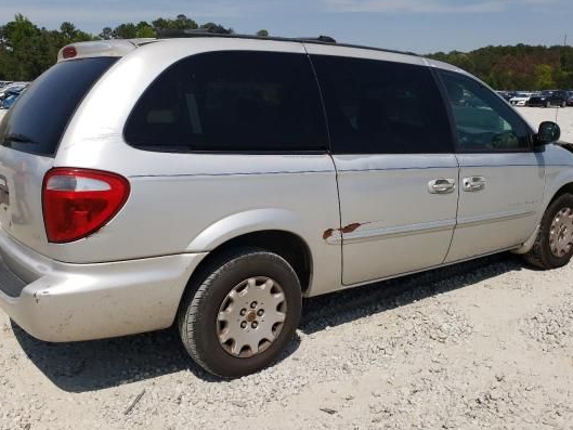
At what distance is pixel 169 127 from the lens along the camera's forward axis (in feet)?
8.93

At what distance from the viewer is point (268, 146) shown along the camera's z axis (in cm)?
303

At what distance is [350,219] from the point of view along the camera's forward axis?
3.33 metres

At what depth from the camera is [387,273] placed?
12.3 ft

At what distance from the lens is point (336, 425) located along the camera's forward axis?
2760 millimetres

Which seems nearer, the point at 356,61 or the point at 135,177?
the point at 135,177

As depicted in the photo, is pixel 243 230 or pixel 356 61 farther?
pixel 356 61

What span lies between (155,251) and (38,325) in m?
0.64

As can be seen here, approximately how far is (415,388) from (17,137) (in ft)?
8.60

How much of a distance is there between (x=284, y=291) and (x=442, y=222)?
139 cm

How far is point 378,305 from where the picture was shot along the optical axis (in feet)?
13.7

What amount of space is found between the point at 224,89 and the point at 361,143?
96 cm

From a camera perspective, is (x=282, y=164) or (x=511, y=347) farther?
(x=511, y=347)

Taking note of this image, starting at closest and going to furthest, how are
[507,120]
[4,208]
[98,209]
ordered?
1. [98,209]
2. [4,208]
3. [507,120]

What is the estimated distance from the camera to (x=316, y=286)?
340 cm

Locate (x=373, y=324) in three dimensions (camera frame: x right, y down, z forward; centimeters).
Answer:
(62, 78, 387)

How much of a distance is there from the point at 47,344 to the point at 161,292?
49.4 inches

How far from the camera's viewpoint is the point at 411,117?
3749 mm

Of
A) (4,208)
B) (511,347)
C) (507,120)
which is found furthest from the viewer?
(507,120)

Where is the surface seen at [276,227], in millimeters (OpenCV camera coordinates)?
(-54, 72, 3020)

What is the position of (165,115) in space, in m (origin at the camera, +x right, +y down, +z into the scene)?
(-0.61, -0.50, 2.73)

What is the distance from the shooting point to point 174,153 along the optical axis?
2.69 meters

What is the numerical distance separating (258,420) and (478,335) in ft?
5.80
